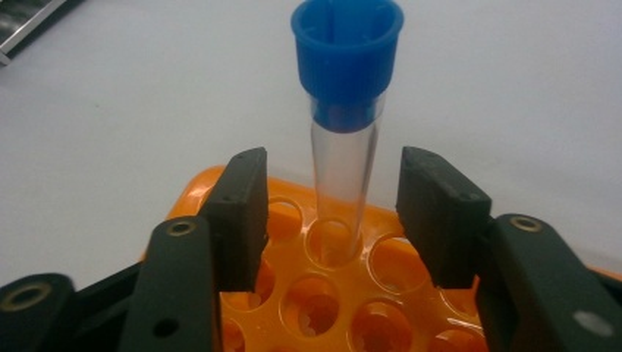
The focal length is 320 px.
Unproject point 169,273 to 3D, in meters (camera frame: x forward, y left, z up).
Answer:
(0.058, 0.026, -0.018)

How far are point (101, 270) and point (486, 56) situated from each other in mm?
267

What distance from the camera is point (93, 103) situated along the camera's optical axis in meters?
0.237

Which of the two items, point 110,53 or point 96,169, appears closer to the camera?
point 96,169

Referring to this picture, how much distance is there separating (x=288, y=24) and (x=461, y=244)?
237 mm

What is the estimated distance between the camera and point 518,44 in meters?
0.214

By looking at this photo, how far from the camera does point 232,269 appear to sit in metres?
0.077

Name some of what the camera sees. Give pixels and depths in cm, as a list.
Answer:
- blue cap [346, 82]: 5.9 cm
- orange rack [294, 292]: 10.4 cm

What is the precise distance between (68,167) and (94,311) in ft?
0.612

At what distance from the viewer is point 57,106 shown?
24.0cm

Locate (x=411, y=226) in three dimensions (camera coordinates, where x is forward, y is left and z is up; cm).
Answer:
(9.2, -3.0, -1.4)

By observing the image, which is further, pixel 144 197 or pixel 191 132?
pixel 191 132

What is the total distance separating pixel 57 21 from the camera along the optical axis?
0.995ft

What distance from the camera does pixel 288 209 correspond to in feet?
0.390

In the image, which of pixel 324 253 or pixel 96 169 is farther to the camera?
pixel 96 169

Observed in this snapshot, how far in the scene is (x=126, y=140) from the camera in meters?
0.213

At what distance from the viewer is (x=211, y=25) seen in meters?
0.269

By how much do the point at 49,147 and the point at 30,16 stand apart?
155 mm
